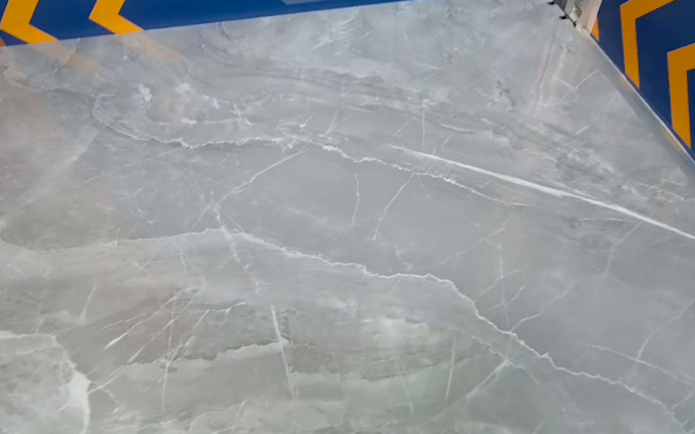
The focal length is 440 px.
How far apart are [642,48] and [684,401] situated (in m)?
0.333

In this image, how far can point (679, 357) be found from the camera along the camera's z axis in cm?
20.5

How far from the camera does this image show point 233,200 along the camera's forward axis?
11.86 inches

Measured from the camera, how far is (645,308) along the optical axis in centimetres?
22.3

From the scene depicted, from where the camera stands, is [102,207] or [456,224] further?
[102,207]

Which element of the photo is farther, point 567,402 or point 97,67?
point 97,67

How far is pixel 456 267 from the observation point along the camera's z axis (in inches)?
9.90

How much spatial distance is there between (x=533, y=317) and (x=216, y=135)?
0.254 meters

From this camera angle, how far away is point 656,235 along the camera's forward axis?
251 mm

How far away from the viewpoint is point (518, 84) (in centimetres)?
35.2

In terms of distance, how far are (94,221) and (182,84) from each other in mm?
140

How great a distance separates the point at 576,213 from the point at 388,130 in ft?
0.469

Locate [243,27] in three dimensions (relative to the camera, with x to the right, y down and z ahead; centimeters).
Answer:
(-9.8, -17.0, 44.1)

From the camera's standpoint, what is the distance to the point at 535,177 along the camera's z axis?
0.948 ft

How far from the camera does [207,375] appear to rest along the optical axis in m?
0.227

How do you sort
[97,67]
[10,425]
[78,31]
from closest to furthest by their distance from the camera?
[10,425] < [97,67] < [78,31]

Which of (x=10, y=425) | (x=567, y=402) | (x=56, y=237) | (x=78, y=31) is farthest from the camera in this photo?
(x=78, y=31)

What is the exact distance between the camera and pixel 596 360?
8.22 inches

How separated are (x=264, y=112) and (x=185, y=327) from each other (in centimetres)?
17.4

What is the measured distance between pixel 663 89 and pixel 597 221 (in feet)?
0.681

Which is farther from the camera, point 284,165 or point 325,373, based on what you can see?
point 284,165

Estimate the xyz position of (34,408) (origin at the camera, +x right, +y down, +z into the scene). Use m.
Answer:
(-0.151, 0.088, 0.226)

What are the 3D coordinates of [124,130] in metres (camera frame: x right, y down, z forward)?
(-0.168, -0.061, 0.356)
